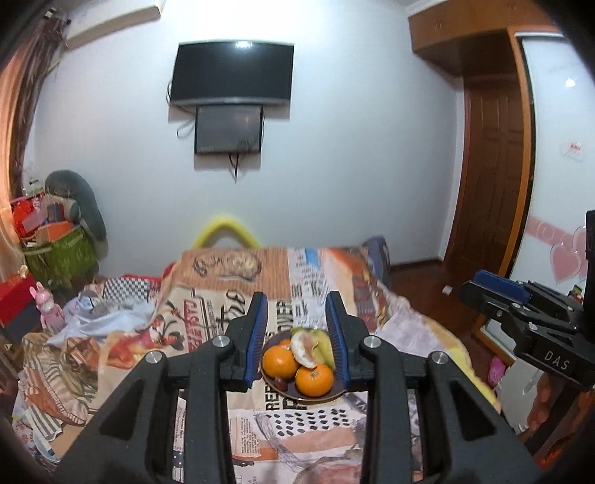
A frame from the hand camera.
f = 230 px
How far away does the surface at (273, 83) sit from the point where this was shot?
about 112.2 centimetres

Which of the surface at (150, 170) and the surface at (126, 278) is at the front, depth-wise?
the surface at (126, 278)

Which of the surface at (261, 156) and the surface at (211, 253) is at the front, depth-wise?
the surface at (211, 253)

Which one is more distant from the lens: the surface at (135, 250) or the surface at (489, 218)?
the surface at (489, 218)

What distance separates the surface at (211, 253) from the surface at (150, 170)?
about 90.5 centimetres

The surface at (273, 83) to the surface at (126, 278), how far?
about 128.1 centimetres

